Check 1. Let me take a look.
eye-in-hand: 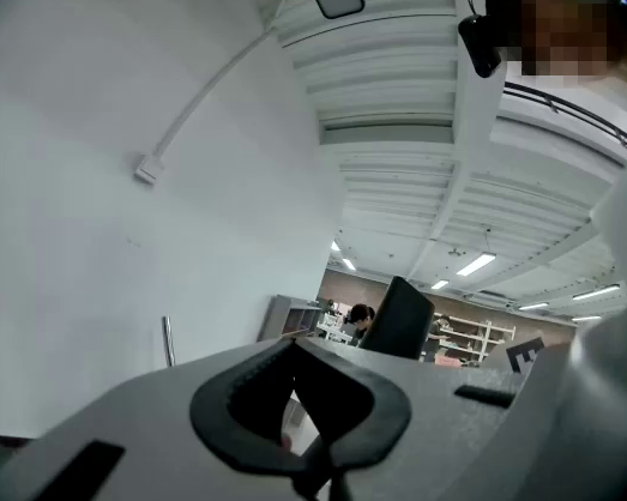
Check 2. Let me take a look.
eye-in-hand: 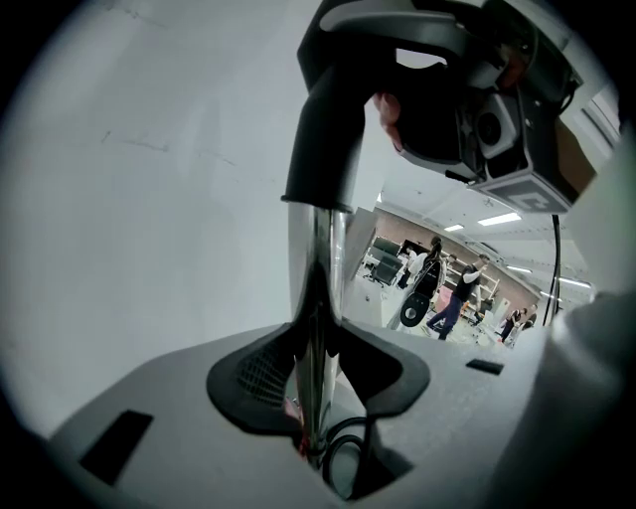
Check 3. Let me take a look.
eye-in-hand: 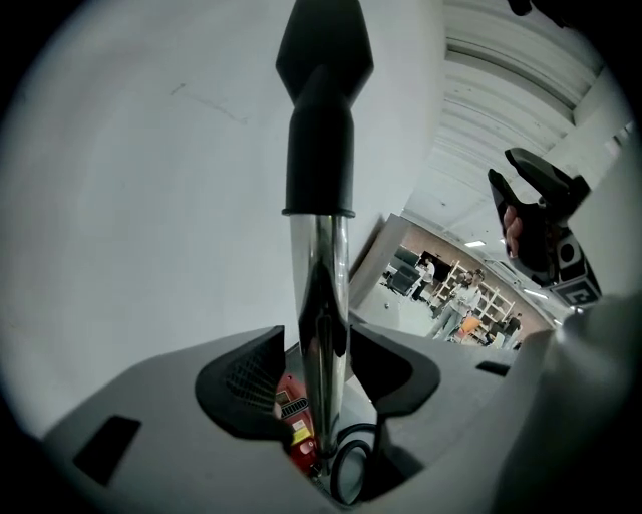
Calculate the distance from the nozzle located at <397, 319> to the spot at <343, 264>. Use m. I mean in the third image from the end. 5.52 m.
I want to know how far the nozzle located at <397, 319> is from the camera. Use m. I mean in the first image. 0.20 m.
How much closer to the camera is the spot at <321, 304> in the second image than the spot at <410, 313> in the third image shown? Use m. 4.12 m.
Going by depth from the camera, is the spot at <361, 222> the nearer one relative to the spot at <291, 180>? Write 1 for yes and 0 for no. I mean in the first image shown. 0
